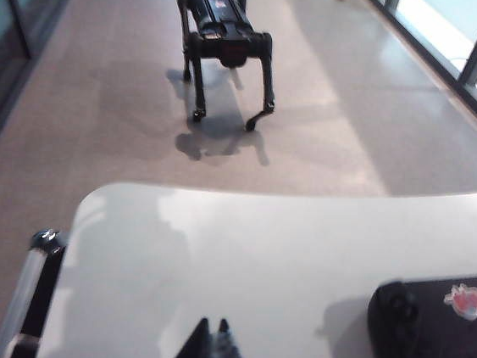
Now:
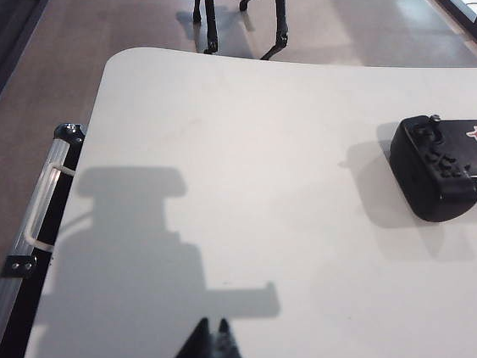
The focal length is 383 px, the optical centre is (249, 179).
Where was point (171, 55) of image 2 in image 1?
[148, 191]
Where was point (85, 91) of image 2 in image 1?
[72, 154]
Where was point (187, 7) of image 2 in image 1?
[178, 64]
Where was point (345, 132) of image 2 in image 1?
[322, 287]
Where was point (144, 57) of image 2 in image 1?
[120, 195]
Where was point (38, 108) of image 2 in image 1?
[24, 173]
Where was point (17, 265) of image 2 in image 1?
out of view
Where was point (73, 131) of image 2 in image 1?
[49, 238]
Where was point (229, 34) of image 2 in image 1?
[218, 93]
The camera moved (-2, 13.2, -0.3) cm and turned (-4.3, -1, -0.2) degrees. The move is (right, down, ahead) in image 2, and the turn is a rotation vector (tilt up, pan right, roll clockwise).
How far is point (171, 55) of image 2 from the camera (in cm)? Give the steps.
Match in image 1: (148, 191)
Lens distortion: small
Corrected for the turn = (148, 191) rotated by (4.3, 1, 0.2) degrees = (155, 162)
Disparity in y = 162 - 55 = 107 px
Pixels from centre = 162 - 179 = -17 px
Depth = (focal length * move down - pixels from centre * move ahead) / disparity = (383 * 13.2 - (-17) * (-0.3)) / 107 = (5055.6 - 5.1) / 107 = 5050.5 / 107 = 47.2 cm
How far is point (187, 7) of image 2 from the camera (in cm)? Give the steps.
Match in image 1: (178, 64)
Lens distortion: small
Corrected for the turn = (178, 64) rotated by (4.3, 1, 0.2) degrees = (184, 32)
Disparity in y = 32 - 7 = 25 px
Pixels from centre = 32 - 179 = -147 px
Depth = (focal length * move down - pixels from centre * move ahead) / disparity = (383 * 13.2 - (-147) * (-0.3)) / 25 = (5055.6 - 44.1) / 25 = 5011.5 / 25 = 200.5 cm
